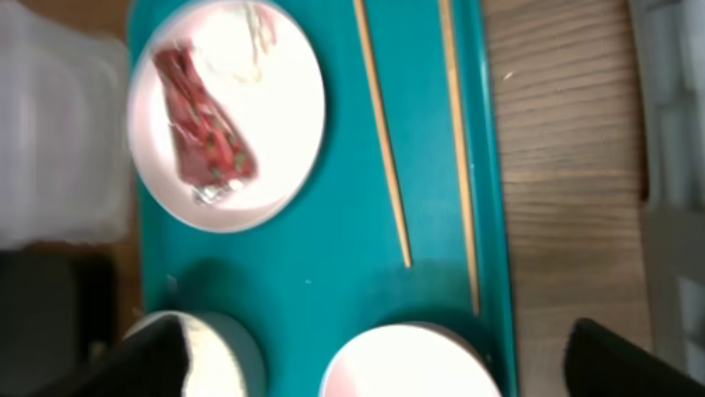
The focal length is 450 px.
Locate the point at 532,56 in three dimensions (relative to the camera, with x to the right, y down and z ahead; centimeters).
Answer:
(12.0, -9.5, 29.2)

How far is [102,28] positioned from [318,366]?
0.37 m

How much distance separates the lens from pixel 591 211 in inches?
11.15

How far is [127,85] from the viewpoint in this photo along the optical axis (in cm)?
41.4

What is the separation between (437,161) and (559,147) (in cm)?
8.0

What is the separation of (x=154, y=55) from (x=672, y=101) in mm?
368

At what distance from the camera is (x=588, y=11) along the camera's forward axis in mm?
278

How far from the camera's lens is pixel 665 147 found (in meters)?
0.22

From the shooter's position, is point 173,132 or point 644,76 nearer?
point 644,76

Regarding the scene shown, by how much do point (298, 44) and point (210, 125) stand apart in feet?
0.32

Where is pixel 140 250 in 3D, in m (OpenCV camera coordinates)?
(-0.193, 0.047, 0.425)

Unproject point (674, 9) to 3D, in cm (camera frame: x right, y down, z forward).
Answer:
(15.3, -8.9, 20.1)

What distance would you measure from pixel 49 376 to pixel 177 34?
0.36 metres

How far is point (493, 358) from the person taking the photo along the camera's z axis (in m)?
0.31

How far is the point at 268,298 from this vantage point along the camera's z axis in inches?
14.69

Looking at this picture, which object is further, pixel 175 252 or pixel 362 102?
pixel 175 252

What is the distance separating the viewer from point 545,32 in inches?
11.34

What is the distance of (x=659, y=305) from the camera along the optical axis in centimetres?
25.4

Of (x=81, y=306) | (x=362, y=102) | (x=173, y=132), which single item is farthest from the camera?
(x=81, y=306)

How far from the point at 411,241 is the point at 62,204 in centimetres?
27.3

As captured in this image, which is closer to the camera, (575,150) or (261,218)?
(575,150)

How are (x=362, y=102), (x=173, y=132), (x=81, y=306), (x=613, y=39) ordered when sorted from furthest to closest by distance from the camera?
(x=81, y=306), (x=173, y=132), (x=362, y=102), (x=613, y=39)

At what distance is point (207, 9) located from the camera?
0.36 m
